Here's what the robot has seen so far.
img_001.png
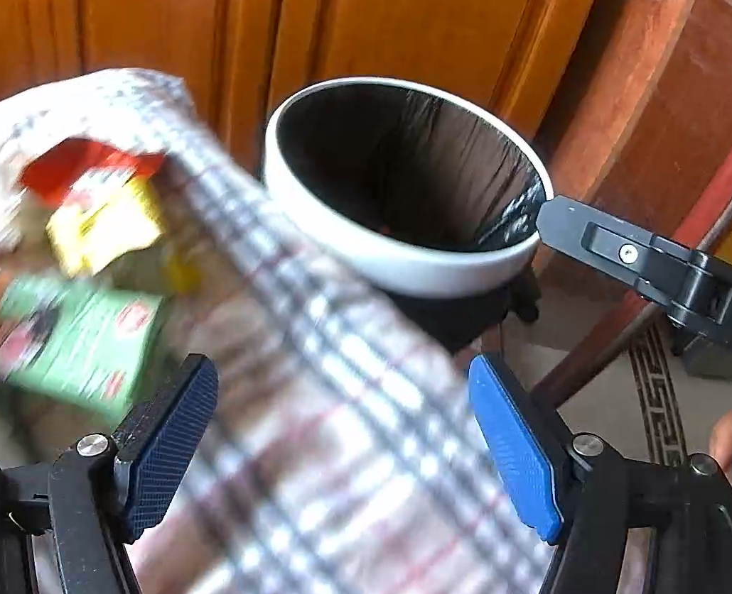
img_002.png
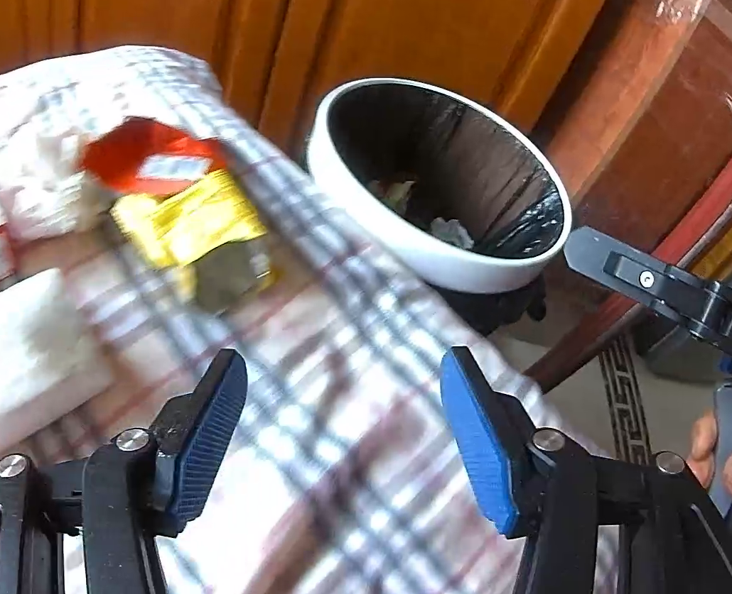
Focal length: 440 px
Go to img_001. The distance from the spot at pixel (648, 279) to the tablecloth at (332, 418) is 129 mm.
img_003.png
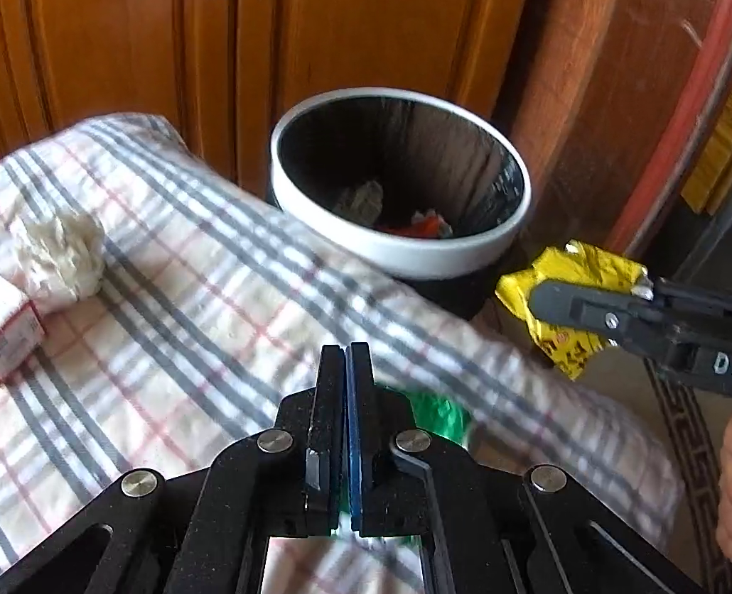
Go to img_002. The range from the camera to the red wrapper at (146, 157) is 177 mm.
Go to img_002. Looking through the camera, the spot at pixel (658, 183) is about 577 mm away.
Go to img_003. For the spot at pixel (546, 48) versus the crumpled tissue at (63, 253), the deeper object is the spot at pixel (546, 48).
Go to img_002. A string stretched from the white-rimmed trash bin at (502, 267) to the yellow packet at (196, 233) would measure 169 mm.
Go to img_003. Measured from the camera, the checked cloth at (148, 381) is 198 mm away.
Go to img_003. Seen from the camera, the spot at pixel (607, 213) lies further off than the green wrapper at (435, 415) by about 374 mm.
